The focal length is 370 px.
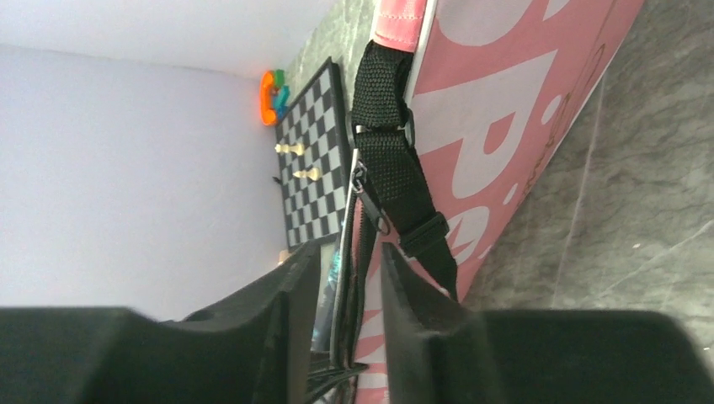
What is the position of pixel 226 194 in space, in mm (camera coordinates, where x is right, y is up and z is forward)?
(-324, 15, 858)

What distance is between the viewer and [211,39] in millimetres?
749

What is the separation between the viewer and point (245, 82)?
0.926 metres

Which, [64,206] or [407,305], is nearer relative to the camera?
[407,305]

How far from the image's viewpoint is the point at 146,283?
0.750m

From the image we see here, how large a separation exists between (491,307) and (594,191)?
16.7cm

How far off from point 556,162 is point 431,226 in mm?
208

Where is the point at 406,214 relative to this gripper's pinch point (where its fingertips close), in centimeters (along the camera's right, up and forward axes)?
(2.4, 1.3, 0.8)

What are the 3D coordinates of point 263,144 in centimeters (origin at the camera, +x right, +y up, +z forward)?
(-25.3, 14.2, 92.5)

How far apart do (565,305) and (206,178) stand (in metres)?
0.766

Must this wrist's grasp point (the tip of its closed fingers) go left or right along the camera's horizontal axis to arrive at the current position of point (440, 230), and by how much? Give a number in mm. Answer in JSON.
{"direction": "right", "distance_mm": 42}

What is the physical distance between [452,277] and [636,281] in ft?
0.525

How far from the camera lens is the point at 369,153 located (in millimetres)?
138

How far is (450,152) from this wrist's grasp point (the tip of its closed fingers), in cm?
6.6

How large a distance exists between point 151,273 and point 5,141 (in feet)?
1.152

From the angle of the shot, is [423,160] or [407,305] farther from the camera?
[423,160]

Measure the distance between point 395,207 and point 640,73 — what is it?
23.5 centimetres

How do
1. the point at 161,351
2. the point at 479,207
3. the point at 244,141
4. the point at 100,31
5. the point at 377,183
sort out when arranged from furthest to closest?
the point at 244,141 → the point at 100,31 → the point at 479,207 → the point at 377,183 → the point at 161,351

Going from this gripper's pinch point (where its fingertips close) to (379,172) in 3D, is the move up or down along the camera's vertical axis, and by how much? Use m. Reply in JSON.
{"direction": "up", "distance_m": 0.029}

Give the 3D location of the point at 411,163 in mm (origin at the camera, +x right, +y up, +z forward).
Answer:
(19, 14, 143)

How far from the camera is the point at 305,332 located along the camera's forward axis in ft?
0.337

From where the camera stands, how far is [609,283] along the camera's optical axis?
11.15 inches

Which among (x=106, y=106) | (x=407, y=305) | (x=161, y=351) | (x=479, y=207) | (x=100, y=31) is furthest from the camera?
(x=106, y=106)

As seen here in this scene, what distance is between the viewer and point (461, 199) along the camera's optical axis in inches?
8.12

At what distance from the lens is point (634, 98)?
265 mm

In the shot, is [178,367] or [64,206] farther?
[64,206]

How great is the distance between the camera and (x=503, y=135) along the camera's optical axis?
19.6 centimetres
